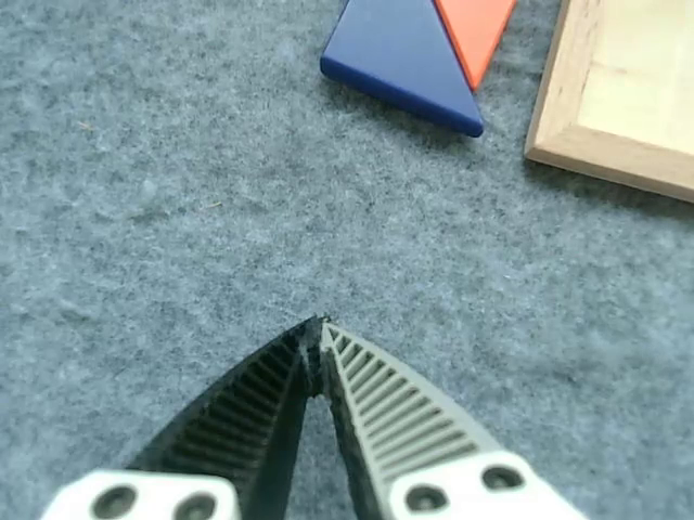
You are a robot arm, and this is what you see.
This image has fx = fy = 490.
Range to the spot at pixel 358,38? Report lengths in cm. 12.9
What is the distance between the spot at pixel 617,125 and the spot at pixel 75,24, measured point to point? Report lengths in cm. 15.5
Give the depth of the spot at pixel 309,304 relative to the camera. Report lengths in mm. 134
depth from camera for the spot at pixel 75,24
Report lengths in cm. 14.1
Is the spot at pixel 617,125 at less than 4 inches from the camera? no
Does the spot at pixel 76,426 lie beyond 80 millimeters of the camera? yes
